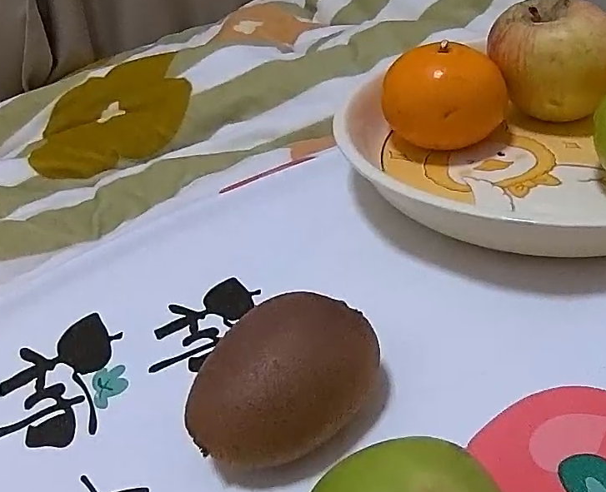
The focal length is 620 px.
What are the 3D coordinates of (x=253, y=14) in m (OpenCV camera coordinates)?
(-0.103, -0.439, 1.116)

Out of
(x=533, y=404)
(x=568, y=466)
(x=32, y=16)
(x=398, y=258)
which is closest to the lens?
(x=568, y=466)

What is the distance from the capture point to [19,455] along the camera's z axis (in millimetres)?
214

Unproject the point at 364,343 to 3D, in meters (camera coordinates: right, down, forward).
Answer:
(0.019, 0.030, 0.189)

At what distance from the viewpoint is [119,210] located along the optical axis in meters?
0.714

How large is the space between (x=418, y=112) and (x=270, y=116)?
51.5 cm

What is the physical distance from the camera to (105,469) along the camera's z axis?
0.200m

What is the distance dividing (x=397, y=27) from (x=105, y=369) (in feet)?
2.404

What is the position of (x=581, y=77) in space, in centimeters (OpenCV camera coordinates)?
(12.9, -8.8, 27.3)

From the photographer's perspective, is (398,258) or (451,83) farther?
(451,83)

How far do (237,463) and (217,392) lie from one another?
0.022 m

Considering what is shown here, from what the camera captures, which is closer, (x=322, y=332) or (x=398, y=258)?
(x=322, y=332)

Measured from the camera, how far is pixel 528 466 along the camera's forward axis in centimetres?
16.6

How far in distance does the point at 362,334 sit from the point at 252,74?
26.61 inches

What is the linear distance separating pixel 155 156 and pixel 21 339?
1.864 ft

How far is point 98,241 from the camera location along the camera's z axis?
0.695 metres

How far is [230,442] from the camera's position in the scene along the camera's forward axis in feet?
0.563

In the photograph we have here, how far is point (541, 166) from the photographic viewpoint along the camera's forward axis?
278 millimetres

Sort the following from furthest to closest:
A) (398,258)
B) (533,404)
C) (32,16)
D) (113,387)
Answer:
(32,16), (398,258), (113,387), (533,404)

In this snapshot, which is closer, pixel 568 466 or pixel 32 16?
pixel 568 466

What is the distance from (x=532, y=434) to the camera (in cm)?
17.5

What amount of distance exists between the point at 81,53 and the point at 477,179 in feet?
3.565

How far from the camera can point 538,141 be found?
296 millimetres
